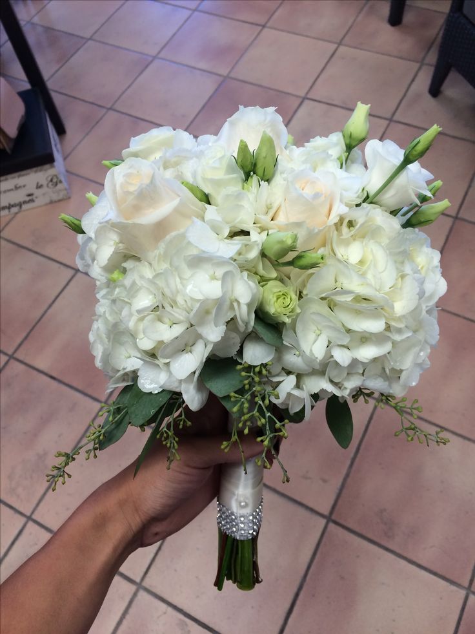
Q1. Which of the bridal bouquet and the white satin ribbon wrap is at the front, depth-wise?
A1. the bridal bouquet

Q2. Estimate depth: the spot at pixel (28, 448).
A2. about 93.0 centimeters

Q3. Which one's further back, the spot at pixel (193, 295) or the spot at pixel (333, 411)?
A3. the spot at pixel (333, 411)

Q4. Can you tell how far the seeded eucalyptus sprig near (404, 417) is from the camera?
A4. about 53.0 centimeters

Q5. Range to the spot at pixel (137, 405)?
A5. about 53.5 centimeters

